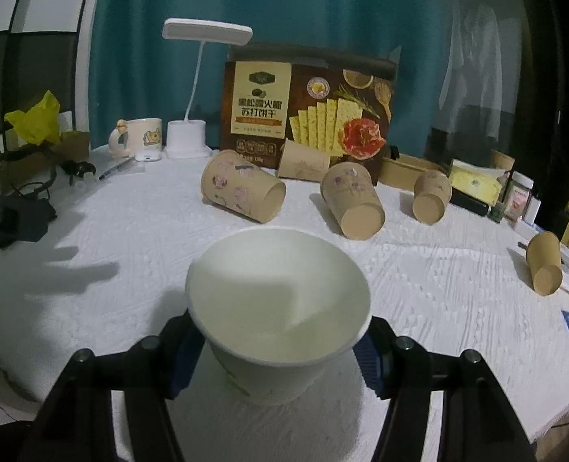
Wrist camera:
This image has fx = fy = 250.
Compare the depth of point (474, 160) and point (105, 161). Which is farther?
point (474, 160)
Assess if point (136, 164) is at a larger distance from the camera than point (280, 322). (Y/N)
Y.
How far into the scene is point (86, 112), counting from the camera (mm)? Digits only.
486
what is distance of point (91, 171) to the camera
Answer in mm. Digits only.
352
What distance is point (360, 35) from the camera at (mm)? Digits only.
431
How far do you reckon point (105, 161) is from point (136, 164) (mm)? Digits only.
97
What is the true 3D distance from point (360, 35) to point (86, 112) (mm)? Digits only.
760
